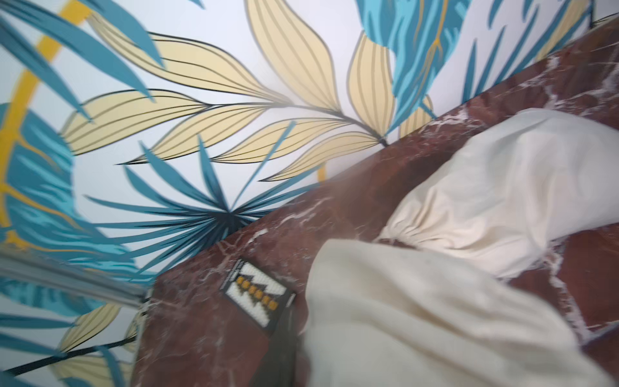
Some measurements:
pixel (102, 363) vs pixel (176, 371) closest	pixel (176, 371)
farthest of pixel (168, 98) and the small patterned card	the small patterned card
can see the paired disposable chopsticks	no
